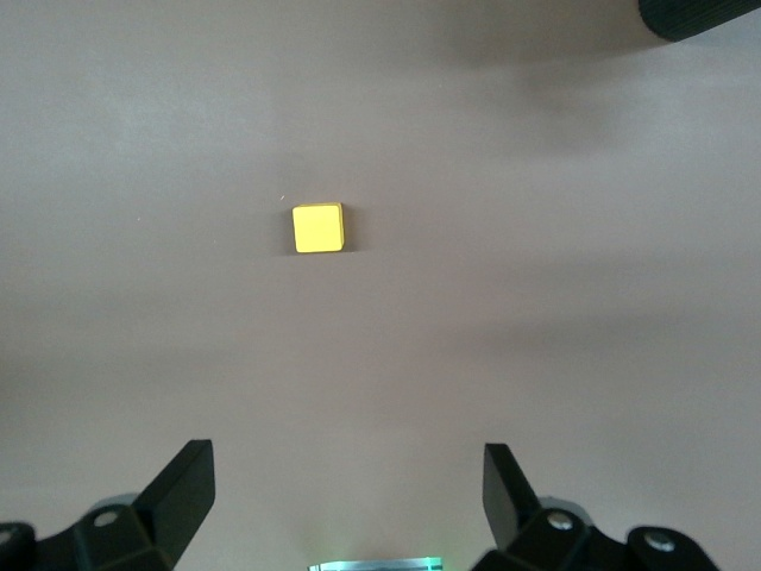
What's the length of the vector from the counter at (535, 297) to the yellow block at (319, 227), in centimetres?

28.1 centimetres

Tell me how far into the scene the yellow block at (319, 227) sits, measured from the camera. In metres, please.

0.499 metres

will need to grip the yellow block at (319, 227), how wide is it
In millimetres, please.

54 millimetres

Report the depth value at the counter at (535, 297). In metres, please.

0.573 metres

